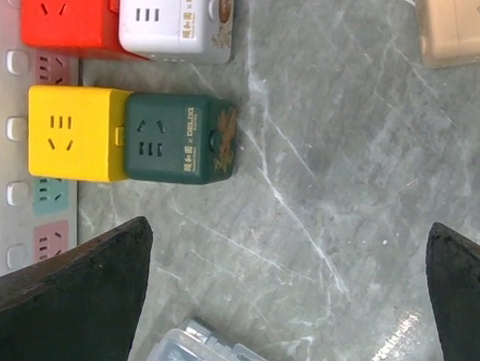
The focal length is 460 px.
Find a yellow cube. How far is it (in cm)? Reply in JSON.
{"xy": [79, 133], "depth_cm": 28.8}
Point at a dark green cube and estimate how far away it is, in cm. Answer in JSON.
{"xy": [179, 139], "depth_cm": 28.8}
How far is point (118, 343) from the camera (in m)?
0.12
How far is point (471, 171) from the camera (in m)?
0.33
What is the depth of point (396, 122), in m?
0.33
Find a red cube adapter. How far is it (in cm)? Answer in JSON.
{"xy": [70, 2], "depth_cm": 28.3}
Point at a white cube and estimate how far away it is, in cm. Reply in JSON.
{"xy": [177, 11], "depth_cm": 28.2}
